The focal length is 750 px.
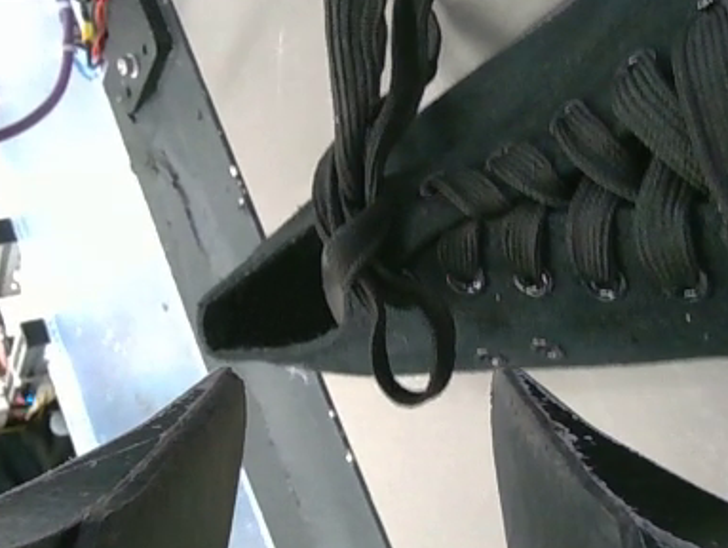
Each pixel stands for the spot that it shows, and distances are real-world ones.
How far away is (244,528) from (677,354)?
372mm

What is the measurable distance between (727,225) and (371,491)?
0.820 feet

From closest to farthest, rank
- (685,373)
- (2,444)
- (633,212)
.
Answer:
(633,212), (685,373), (2,444)

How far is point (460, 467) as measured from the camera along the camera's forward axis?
0.911ft

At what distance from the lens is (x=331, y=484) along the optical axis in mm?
359

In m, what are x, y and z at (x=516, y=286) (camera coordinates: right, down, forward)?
(0.032, 0.003, 0.158)

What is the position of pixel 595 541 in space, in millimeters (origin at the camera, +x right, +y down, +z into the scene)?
(26, 30, 81)

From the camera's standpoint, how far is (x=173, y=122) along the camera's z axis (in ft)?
1.36

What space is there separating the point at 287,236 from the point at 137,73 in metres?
0.25

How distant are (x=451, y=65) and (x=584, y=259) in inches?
4.44

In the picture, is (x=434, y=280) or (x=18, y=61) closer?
(x=434, y=280)

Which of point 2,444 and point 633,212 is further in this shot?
point 2,444

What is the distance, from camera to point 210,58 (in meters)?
0.37

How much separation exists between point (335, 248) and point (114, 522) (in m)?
0.09

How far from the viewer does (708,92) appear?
117 millimetres

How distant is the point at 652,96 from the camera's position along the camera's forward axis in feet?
0.41

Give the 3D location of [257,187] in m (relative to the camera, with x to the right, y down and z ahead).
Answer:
(-0.051, -0.041, 0.359)

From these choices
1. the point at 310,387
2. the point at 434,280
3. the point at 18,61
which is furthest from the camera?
the point at 18,61

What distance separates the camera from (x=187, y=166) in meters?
0.41

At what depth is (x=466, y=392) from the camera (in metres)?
0.27

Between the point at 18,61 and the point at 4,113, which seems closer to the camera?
the point at 18,61

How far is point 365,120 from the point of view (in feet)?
0.49

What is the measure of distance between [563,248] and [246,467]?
330 mm
